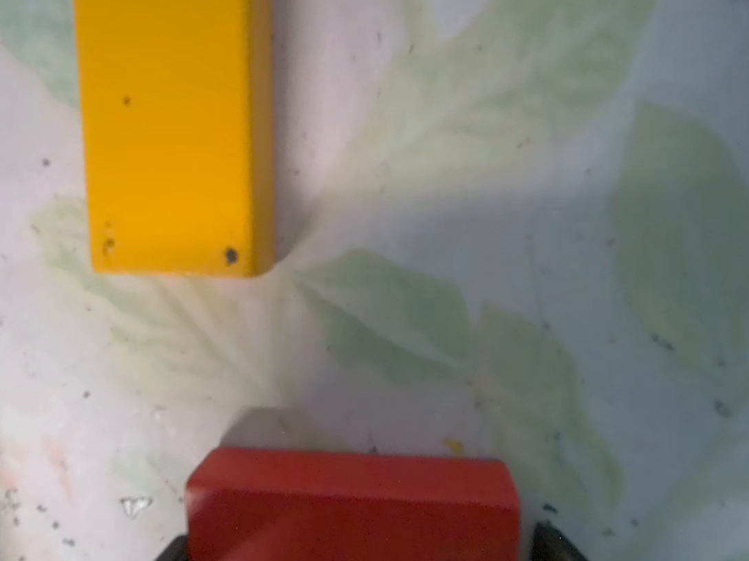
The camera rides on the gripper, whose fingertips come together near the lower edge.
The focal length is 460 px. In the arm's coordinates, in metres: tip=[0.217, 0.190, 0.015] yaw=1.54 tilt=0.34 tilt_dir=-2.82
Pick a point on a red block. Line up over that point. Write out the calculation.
Red block: at (355, 546)
Where the gripper would land: (370, 547)
Offset right in the picture ≈ -0.001 m
Offset up in the picture ≈ 0.009 m
Picture right, in the arm's axes = (cos(yaw), sin(yaw)) = (cos(1.54), sin(1.54)) = (0.031, 1.000)
Picture up, in the arm's axes = (-sin(yaw), cos(yaw)) = (-1.000, 0.031)
Move = offset right × picture right + offset up × picture up = -0.001 × (0.031, 1.000) + 0.009 × (-1.000, 0.031) = (-0.009, -0.001) m
Goal = tip + move = (0.217, 0.190) + (-0.009, -0.001) = (0.208, 0.189) m
Length of the move = √((-0.009)² + (-0.001)²) = 0.009 m
Lined up before the move (within 0.02 m)? 0.009 < 0.02, so yes
